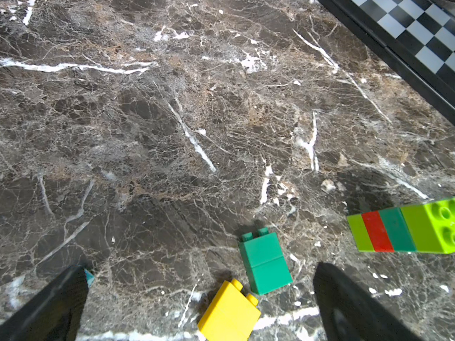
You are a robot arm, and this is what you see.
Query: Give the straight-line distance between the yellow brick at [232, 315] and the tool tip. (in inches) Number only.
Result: 4.6
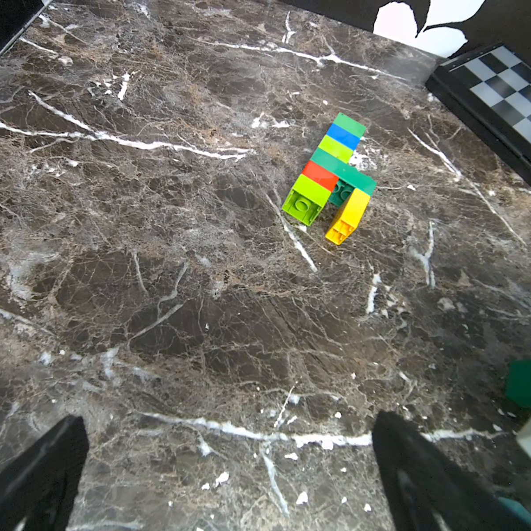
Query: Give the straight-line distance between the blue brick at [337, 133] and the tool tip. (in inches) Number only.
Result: 11.1
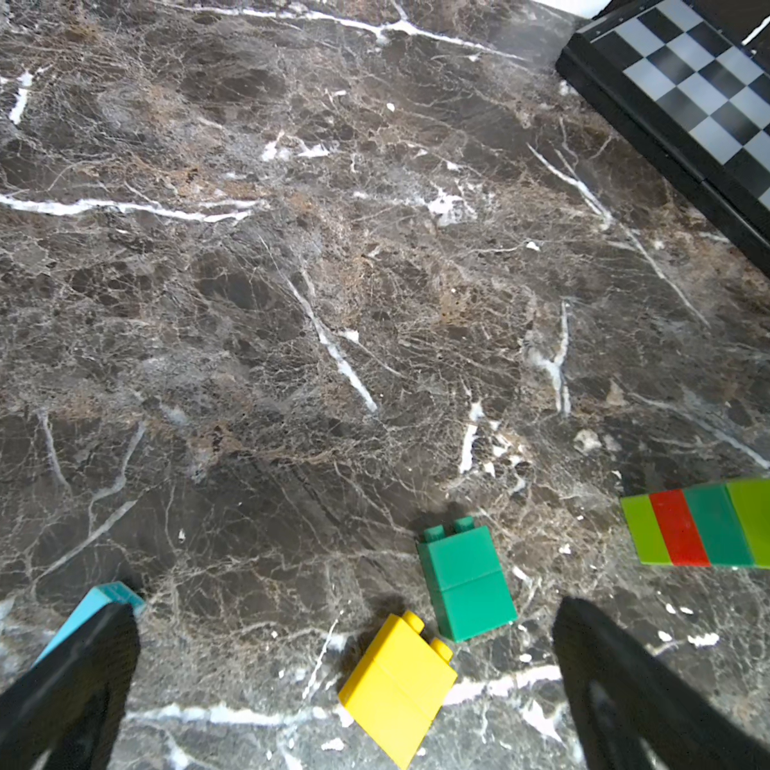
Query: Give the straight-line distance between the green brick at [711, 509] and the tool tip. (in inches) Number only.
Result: 7.4
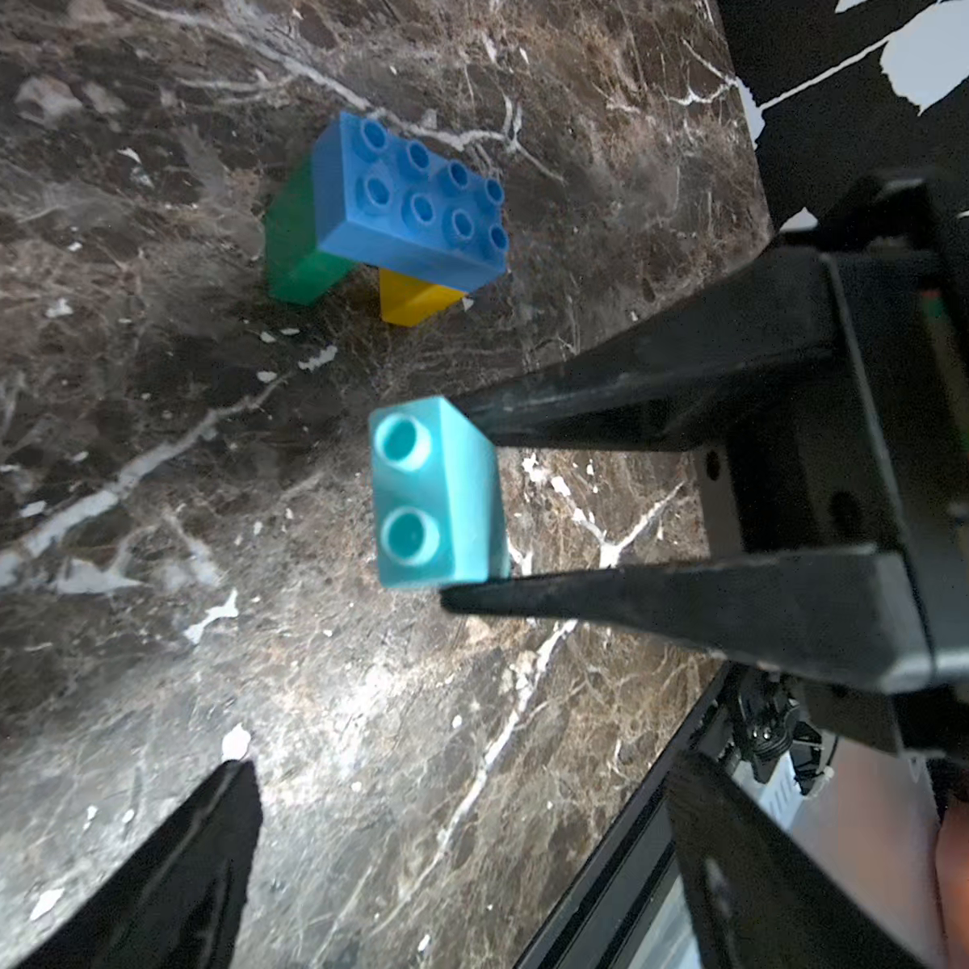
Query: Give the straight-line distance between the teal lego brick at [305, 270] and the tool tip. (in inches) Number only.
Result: 5.8
